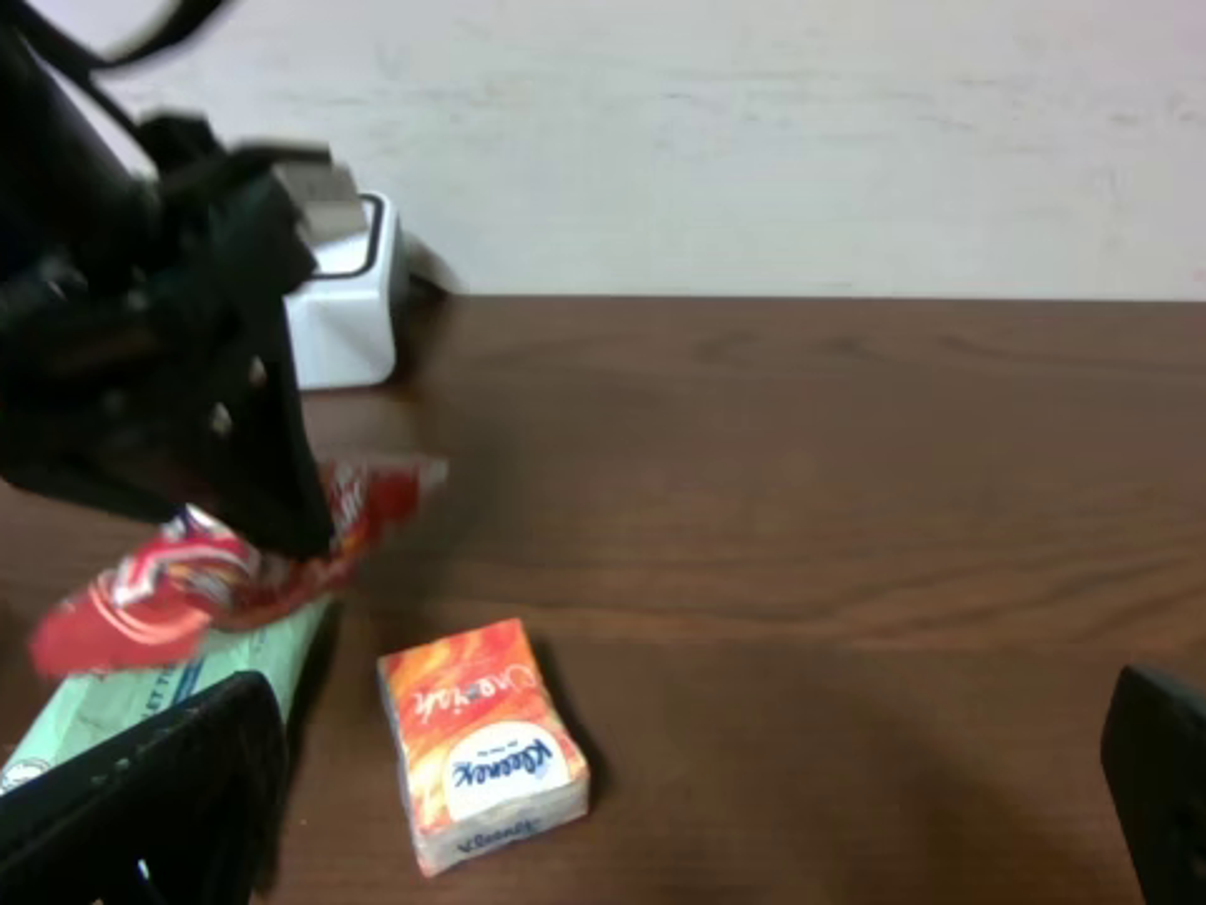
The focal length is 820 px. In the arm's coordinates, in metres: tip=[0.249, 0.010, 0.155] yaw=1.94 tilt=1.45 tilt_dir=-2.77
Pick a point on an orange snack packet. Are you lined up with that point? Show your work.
Orange snack packet: pixel (493, 762)
Where the gripper would land, going straight down: below the picture
Error right in the picture ≈ -0.060 m
Error up in the picture ≈ 0.094 m
Picture right, in the arm's axes = (cos(yaw), sin(yaw)) = (cos(1.94), sin(1.94)) = (-0.361, 0.933)
Picture up, in the arm's axes = (-sin(yaw), cos(yaw)) = (-0.933, -0.361)
Move = error right × picture right + error up × picture up = -0.060 × (-0.361, 0.933) + 0.094 × (-0.933, -0.361) = (-0.066, -0.090) m
Target = tip + move = (0.249, 0.010) + (-0.066, -0.090) = (0.183, -0.080) m
Distance to move = √((-0.066)² + (-0.090)²) = 0.112 m
Lined up (within 0.02 m)? 0.112 ≥ 0.02, so no
